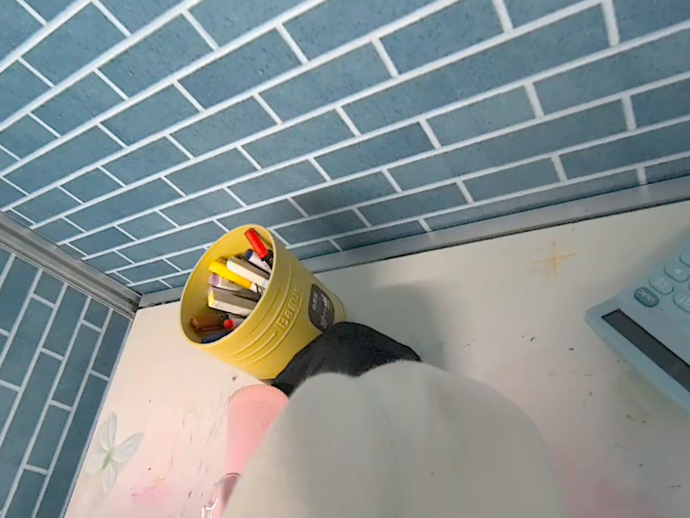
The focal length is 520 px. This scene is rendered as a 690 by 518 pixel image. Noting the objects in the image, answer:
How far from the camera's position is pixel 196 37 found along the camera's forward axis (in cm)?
45.7

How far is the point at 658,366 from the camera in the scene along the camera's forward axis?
1.152ft

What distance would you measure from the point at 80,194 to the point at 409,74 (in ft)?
1.517

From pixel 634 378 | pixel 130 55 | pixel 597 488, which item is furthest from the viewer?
pixel 130 55

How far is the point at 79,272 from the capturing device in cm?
84.2

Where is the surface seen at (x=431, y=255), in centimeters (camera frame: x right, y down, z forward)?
(9.4, 0.1, 56.4)

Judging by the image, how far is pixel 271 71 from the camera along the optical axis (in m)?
0.470

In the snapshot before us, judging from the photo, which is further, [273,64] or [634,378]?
[273,64]

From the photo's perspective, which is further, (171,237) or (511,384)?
(171,237)

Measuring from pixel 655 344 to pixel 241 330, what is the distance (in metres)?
0.316

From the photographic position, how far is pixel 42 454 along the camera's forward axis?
765 millimetres

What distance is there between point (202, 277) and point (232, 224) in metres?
0.176

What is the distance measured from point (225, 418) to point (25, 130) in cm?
37.5

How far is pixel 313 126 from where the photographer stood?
1.686ft

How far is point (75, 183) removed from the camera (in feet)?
2.196

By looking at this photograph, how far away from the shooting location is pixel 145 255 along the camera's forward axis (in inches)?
31.11

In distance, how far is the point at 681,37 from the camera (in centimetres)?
38.0

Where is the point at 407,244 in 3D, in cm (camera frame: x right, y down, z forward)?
(7.2, -1.2, 59.9)

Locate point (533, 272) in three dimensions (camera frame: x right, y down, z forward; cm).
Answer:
(17.6, 1.5, 48.5)

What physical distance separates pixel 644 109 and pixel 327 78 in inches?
10.19

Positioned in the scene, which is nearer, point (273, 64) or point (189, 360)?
point (273, 64)

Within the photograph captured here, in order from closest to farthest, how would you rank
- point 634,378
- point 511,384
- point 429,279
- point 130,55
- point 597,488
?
point 597,488 < point 634,378 < point 511,384 < point 130,55 < point 429,279

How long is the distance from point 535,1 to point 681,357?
0.251 meters
